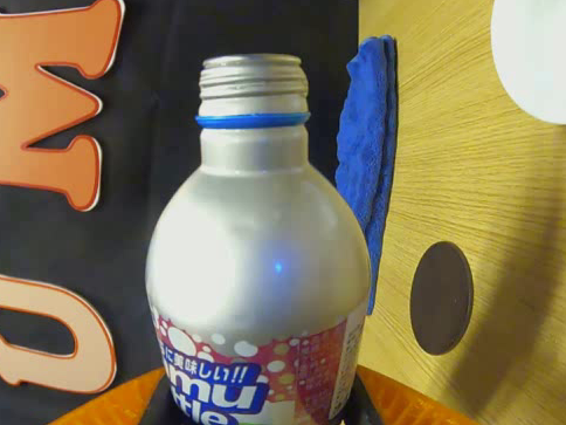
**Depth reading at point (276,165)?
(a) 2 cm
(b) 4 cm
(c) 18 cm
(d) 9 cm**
(d)

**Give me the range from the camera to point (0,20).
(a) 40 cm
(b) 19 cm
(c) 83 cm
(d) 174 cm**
(a)

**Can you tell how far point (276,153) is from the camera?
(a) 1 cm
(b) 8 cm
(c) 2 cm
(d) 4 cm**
(b)

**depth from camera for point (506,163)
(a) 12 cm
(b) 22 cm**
(b)

